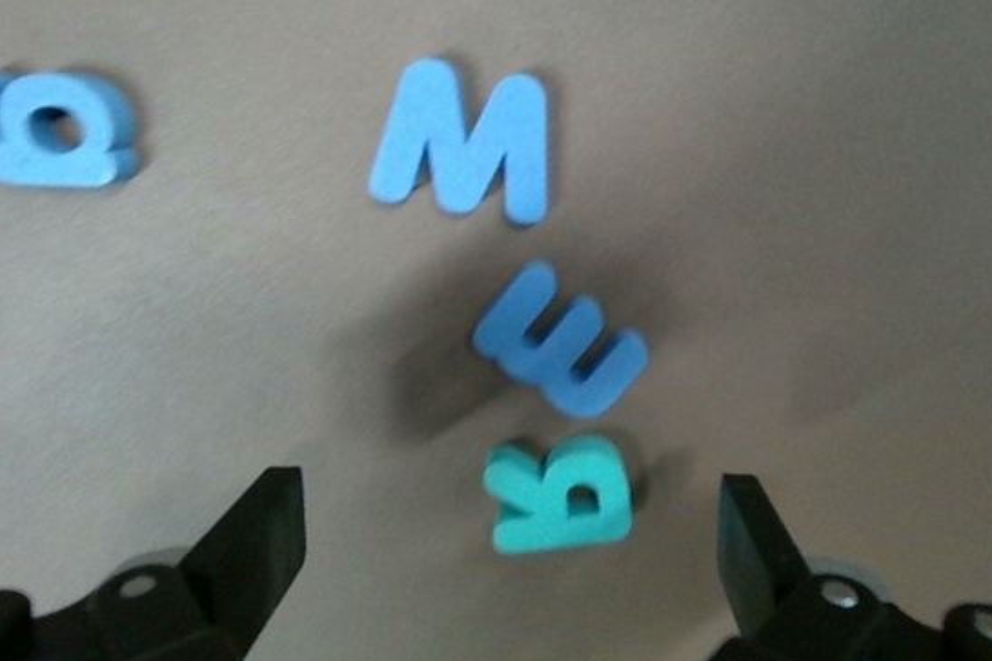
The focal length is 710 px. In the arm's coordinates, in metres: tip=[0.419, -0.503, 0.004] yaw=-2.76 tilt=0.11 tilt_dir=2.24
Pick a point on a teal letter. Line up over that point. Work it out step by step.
Teal letter: at (557, 496)
Spot straight below the gripper: (513, 499)
Gap right in the image ≈ 0.010 m
Gap up in the image ≈ 0.000 m
Image right, in the arm's axes = (cos(yaw), sin(yaw)) = (cos(-2.76), sin(-2.76)) = (-0.928, -0.372)
Image up, in the arm's axes = (-sin(yaw), cos(yaw)) = (0.372, -0.928)
Move = gap right · image right + gap up · image up = 0.010 · (-0.928, -0.372) + 0.000 · (0.372, -0.928) = (-0.009, -0.004) m
Target = tip + move = (0.419, -0.503) + (-0.009, -0.004) = (0.410, -0.507) m
Distance to move = √((-0.009)² + (-0.004)²) = 0.010 m
Lined up before moving (within 0.02 m)? 0.010 < 0.02, so yes
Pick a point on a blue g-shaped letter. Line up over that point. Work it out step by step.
Blue g-shaped letter: at (46, 130)
Spot straight below the gripper: (513, 499)
Gap right in the image ≈ -0.098 m
Gap up in the image ≈ 0.089 m
Image right, in the arm's axes = (cos(yaw), sin(yaw)) = (cos(-2.76), sin(-2.76)) = (-0.928, -0.372)
Image up, in the arm's axes = (-sin(yaw), cos(yaw)) = (0.372, -0.928)
Move = gap right · image right + gap up · image up = -0.098 · (-0.928, -0.372) + 0.089 · (0.372, -0.928) = (0.124, -0.046) m
Target = tip + move = (0.419, -0.503) + (0.124, -0.046) = (0.543, -0.549) m
Distance to move = √(0.124² + (-0.046)²) = 0.132 m
Lined up before moving (within 0.02 m)? 0.132 ≥ 0.02, so no
